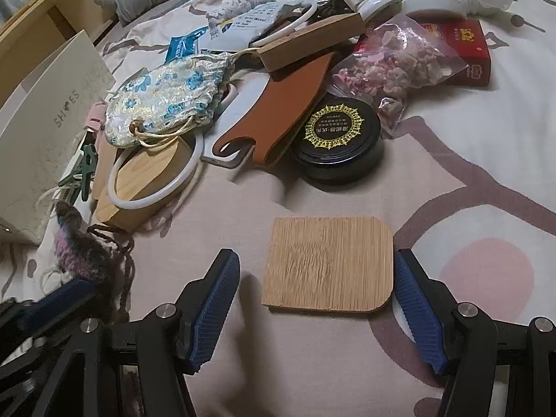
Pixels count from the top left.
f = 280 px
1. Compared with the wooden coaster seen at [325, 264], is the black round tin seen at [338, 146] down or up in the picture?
up
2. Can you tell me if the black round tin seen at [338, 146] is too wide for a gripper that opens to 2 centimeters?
Yes
